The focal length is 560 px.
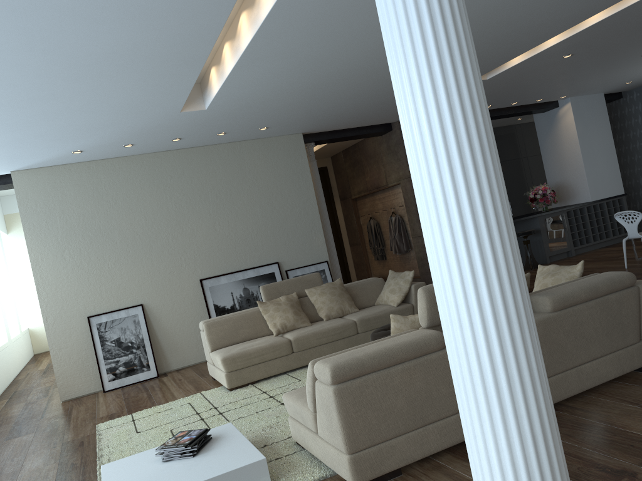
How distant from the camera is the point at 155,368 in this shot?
7.34 metres

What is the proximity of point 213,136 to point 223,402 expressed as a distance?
373 centimetres

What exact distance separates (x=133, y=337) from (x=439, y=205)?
7000 millimetres

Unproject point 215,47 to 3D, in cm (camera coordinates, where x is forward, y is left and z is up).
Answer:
(516, 97, 179)

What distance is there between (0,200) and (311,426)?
42.4ft

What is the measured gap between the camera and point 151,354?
737 centimetres

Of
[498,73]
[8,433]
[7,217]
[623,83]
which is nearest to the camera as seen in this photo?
[8,433]

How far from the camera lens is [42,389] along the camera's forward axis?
8298mm

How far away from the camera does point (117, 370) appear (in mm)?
7180

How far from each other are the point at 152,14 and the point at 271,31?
3.31ft

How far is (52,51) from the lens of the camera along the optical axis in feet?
12.4

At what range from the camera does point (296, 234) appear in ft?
27.6

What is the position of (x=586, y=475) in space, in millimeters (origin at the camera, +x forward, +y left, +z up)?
(2644, -1263, -1120)

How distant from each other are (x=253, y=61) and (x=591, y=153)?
8393 mm

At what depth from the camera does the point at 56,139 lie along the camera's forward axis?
19.7 feet

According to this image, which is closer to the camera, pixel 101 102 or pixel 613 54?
pixel 101 102

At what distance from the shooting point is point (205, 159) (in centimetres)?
797

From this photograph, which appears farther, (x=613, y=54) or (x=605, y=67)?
(x=605, y=67)

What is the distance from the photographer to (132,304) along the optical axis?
7448 mm

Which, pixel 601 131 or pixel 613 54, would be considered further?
pixel 601 131

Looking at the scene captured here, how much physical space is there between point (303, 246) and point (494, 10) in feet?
14.8

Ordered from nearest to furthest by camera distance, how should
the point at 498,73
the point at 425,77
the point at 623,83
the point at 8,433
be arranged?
1. the point at 425,77
2. the point at 8,433
3. the point at 498,73
4. the point at 623,83

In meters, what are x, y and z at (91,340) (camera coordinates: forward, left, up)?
(7.22, 2.98, -1.30)
